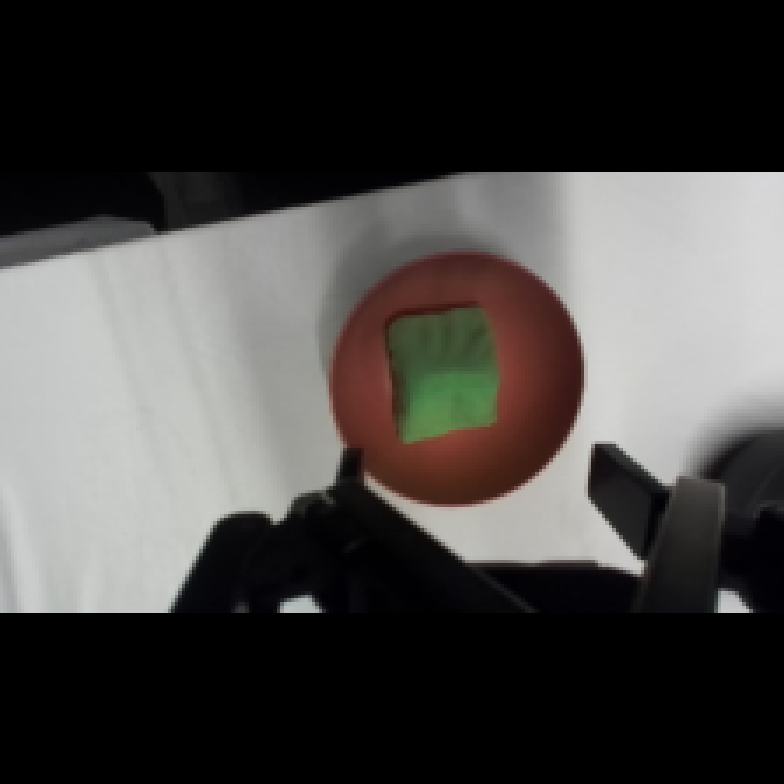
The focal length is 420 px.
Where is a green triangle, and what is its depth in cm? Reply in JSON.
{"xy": [442, 372], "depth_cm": 30.1}
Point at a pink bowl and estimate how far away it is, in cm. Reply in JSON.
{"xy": [533, 334], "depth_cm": 31.2}
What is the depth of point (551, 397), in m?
0.309
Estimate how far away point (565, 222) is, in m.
0.326
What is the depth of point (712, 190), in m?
0.331
